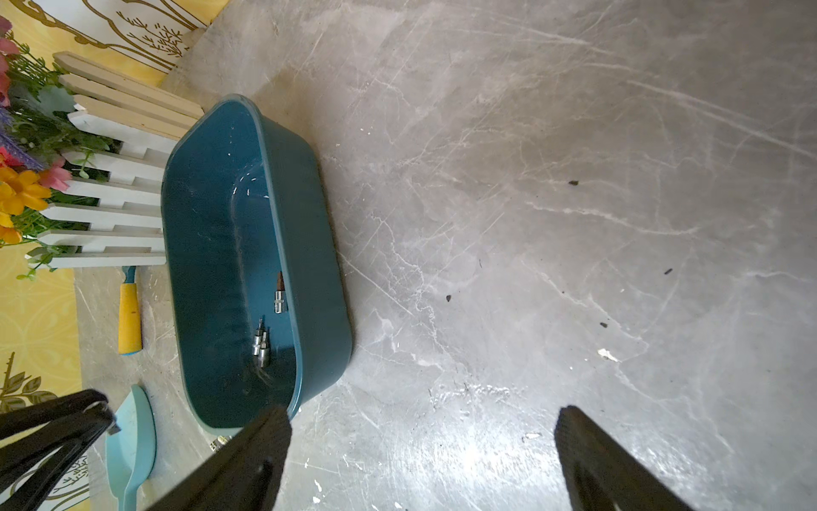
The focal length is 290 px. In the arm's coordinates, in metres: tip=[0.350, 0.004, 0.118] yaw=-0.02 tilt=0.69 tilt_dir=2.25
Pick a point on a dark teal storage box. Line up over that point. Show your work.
Dark teal storage box: pixel (245, 217)
Going straight down, the gripper lands at: (497, 344)
Offset right in the image ~ -0.275 m
Offset up in the image ~ 0.100 m
Image right, in the arm's axes = (cos(yaw), sin(yaw)) = (cos(-0.02), sin(-0.02)) = (1.000, -0.020)
Image up, in the arm's axes = (-sin(yaw), cos(yaw)) = (0.020, 1.000)
Move = offset right * image right + offset up * image up = -0.275 * (1.000, -0.020) + 0.100 * (0.020, 1.000) = (-0.273, 0.106) m
New position = tip + move = (0.350, 0.004) + (-0.273, 0.106) = (0.077, 0.110) m
Distance to move = sqrt((-0.273)**2 + 0.106**2) = 0.293 m
Lined up already (within 0.02 m)? 0.293 >= 0.02, so no
